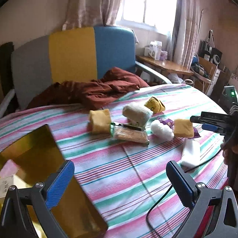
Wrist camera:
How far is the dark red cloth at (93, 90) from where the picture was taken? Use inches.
Depth: 15.3 inches.

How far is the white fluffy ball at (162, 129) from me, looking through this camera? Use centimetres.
30.0 centimetres from the camera.

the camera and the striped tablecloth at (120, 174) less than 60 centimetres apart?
Yes

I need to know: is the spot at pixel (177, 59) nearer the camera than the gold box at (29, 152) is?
No

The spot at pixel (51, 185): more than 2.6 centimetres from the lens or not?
Yes

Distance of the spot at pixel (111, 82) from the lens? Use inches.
Roughly 19.7 inches.

